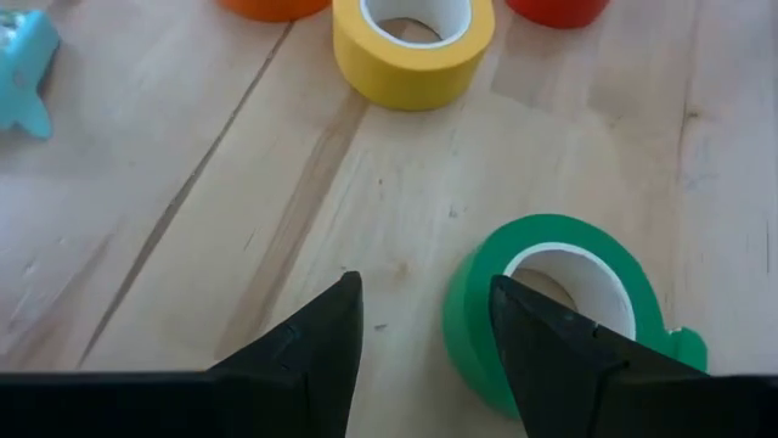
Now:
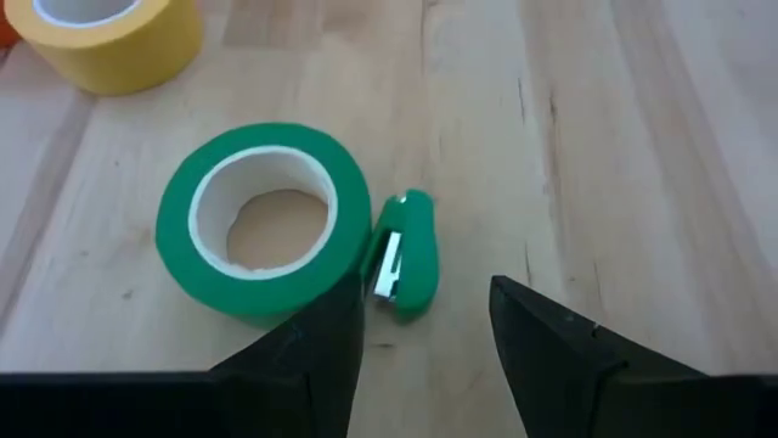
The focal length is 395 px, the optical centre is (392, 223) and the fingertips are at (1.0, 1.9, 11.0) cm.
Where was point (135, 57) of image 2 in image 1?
[428, 86]
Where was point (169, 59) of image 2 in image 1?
[448, 92]
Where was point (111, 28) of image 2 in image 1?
[424, 55]
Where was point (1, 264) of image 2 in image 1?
[267, 252]
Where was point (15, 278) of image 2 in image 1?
[278, 271]
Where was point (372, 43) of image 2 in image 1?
[631, 137]
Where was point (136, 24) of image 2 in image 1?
[445, 64]
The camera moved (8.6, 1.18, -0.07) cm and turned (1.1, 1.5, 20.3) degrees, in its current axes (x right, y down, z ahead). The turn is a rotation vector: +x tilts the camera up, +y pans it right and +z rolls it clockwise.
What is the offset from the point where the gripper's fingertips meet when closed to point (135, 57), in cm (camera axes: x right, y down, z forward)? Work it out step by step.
Match in image 1: (428, 86)
Lens distortion: small
Without the rotation = (428, 86) rotated by (-1.1, -1.5, -20.3) degrees = (370, 92)
Shift in x = 370 - 135 = 235 px
Pixels from centre = 370 - 392 = -22 px
Depth = (focal length * move right - pixels from centre * move ahead) / shift = (395 * 8.6 - (-22) * (-0.07)) / 235 = (3397 - 1.54) / 235 = 3395.46 / 235 = 14.4 cm
Right of the camera ≈ -9.5 cm
Down from the camera ≈ -6.2 cm
Offset = (right, down, depth) - fingertips = (-9.5, -6.2, 14.4) - (1.0, 1.9, 11.0) = (-10.5, -8.1, 3.4) cm
Would closing now pinch that exact spot? no
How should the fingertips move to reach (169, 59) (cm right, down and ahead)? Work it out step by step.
Match in image 1: (448, 92)
Lens distortion: small
Without the rotation = (448, 92) rotated by (-1.1, -1.5, -20.3) degrees = (390, 91)
Shift in x = 390 - 169 = 221 px
Pixels from centre = 390 - 392 = -2 px
Depth = (focal length * move right - pixels from centre * move ahead) / shift = (395 * 8.6 - (-2) * (-0.07)) / 221 = (3397 - 0.14) / 221 = 3396.86 / 221 = 15.4 cm
Right of the camera = (x - centre x) * depth / focal length = (169 - 392) * 15.4 / 395 = -8.7 cm
Down from the camera = (y - centre y) * depth / focal length = (59 - 223) * 15.4 / 395 = -6.4 cm
Offset = (right, down, depth) - fingertips = (-8.7, -6.4, 15.4) - (1.0, 1.9, 11.0) = (-9.7, -8.3, 4.4) cm
Would closing now pinch that exact spot? no
